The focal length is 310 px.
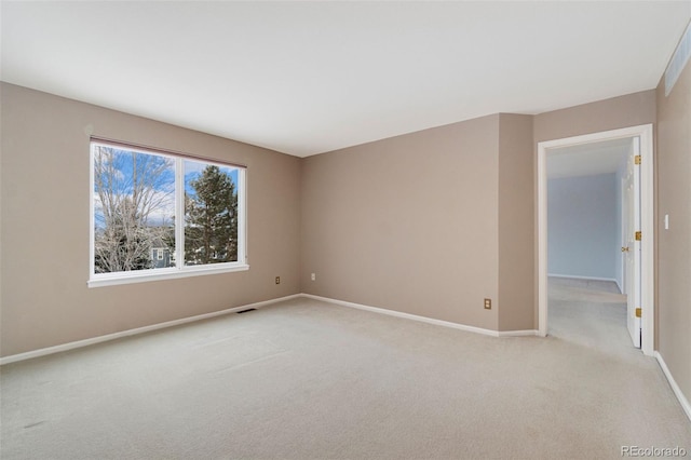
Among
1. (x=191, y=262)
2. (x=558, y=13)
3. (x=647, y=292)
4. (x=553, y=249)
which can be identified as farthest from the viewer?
(x=553, y=249)

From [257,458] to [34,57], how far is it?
3.25 metres

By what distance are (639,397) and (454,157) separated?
2731 mm

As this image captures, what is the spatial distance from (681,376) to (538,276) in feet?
4.72

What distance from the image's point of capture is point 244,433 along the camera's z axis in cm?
180

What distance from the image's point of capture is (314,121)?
12.3 feet

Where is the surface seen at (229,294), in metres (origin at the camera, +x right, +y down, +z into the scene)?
(-1.67, 0.92, 4.44)

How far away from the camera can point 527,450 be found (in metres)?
1.64

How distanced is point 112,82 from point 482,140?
3756mm

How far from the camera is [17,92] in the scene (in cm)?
281

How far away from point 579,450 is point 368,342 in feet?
6.23

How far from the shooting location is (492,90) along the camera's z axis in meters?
2.90

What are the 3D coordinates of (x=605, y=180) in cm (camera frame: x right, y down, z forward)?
(622, -118, 739)

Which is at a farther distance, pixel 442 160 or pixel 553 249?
pixel 553 249

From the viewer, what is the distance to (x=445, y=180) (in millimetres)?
3867

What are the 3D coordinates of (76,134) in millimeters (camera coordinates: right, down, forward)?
(-2746, -974, 3143)

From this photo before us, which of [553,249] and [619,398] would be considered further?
[553,249]

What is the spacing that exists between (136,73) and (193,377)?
101 inches

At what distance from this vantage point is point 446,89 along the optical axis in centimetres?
288

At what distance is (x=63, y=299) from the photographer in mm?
3041

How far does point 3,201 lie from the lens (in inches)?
108

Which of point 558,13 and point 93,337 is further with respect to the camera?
point 93,337

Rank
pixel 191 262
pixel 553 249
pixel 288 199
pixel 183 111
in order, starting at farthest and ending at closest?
pixel 553 249 → pixel 288 199 → pixel 191 262 → pixel 183 111
